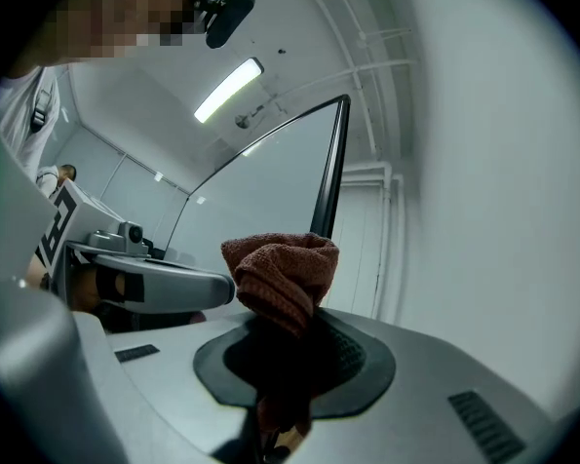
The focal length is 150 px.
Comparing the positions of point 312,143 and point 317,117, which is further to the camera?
point 317,117

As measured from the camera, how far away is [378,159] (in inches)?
73.63

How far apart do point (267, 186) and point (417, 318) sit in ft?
5.695

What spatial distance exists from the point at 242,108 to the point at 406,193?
2.848m

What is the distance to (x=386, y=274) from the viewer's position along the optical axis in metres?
1.450

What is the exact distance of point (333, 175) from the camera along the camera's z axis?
156mm

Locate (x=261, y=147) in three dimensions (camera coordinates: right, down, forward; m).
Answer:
(-0.074, -0.217, 0.350)

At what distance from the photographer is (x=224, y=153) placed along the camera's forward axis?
10.331ft

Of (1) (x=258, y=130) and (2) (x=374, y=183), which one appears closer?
(2) (x=374, y=183)

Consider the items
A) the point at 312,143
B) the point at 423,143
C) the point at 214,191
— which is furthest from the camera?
the point at 423,143

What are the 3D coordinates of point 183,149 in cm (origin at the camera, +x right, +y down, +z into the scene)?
(-224.6, -173.2, 252.2)

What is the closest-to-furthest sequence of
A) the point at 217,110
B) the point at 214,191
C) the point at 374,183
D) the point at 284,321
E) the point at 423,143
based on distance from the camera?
the point at 284,321 → the point at 214,191 → the point at 423,143 → the point at 374,183 → the point at 217,110

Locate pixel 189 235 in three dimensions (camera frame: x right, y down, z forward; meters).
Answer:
(-0.399, 0.012, 0.527)

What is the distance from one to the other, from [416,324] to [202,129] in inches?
179.79

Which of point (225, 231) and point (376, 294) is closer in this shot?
point (225, 231)

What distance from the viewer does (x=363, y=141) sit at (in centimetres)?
200.8

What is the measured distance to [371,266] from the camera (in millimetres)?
1544

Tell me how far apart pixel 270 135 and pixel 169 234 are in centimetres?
306.1

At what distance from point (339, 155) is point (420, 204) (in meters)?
2.029

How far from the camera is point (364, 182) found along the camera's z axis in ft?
5.980

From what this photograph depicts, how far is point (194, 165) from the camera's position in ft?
9.042

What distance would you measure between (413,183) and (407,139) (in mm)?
676

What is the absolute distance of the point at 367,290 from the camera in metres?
1.465
